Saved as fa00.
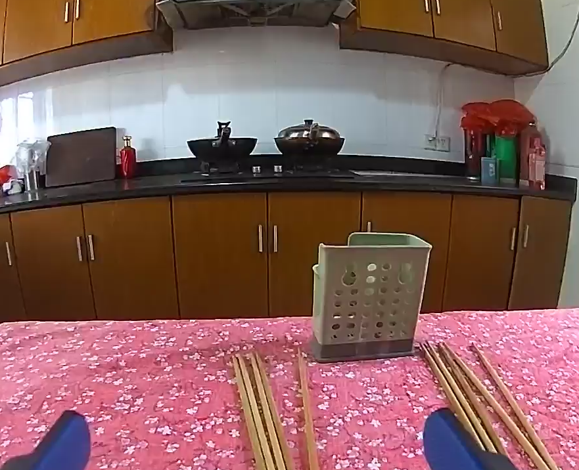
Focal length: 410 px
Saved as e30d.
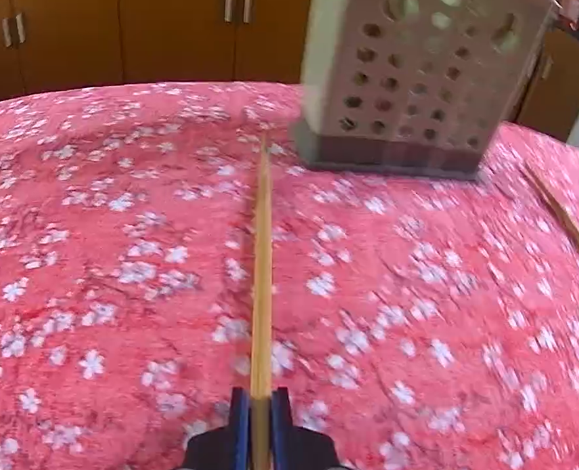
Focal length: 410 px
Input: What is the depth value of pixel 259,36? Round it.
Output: 4 ft
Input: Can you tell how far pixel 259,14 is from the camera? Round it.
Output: 4 ft
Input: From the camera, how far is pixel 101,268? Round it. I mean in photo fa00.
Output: 5 ft
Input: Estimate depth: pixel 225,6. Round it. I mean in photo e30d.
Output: 4 ft
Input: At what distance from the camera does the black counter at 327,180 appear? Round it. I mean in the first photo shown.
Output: 5 ft
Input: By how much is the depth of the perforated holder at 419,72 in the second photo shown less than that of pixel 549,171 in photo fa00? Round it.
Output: 6 ft
